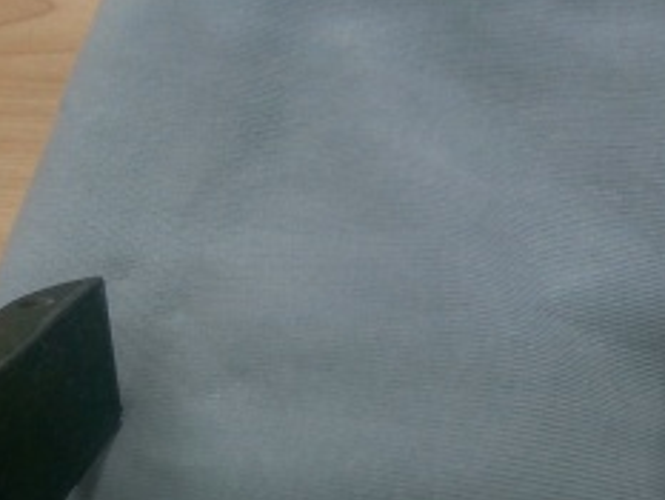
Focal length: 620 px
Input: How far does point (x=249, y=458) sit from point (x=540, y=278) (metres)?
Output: 0.051
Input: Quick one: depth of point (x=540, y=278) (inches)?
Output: 3.7
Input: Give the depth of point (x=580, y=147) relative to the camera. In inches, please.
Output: 4.0
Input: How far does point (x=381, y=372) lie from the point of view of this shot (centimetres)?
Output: 9.2
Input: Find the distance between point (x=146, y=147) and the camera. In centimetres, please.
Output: 11.0
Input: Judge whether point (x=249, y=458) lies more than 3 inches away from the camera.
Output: yes
